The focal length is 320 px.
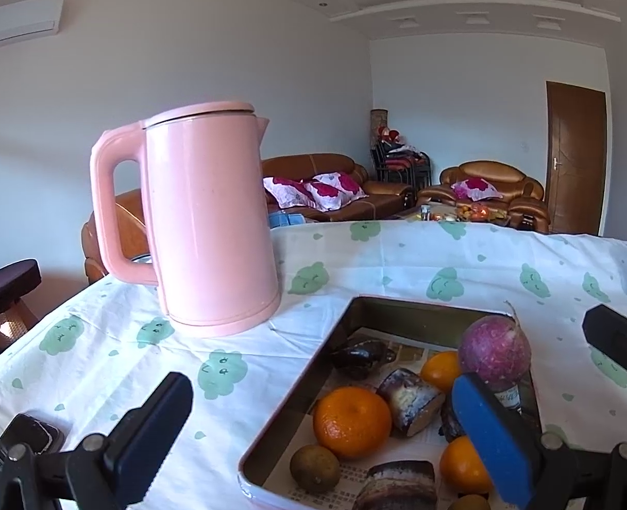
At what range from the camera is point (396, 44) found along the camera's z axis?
3862mm

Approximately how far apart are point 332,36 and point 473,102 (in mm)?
2054

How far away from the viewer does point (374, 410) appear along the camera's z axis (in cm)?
16.1

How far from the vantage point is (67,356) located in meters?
0.24

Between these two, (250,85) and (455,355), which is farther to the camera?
(250,85)

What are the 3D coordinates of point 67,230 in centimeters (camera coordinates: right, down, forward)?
(-172.3, -21.7, 171.4)

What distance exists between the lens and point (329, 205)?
8.760 feet

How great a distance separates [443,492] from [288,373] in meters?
0.15

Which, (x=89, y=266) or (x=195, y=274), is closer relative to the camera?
(x=195, y=274)

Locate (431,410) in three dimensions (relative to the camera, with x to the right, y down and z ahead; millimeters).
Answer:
(74, 96, 169)

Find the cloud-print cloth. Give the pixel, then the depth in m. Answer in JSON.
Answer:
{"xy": [485, 262], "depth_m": 0.397}

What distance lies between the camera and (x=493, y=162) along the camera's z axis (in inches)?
132.17

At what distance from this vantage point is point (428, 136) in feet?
13.26

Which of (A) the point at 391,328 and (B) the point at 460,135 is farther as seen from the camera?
(B) the point at 460,135

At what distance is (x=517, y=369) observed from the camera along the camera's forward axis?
6.03 inches

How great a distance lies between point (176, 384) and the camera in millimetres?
88

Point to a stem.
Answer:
[517, 320]

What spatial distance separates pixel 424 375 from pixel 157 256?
268 millimetres

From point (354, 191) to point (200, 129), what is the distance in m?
2.96

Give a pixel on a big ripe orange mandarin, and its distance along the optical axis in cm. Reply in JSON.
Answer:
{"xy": [352, 421], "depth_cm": 15.5}
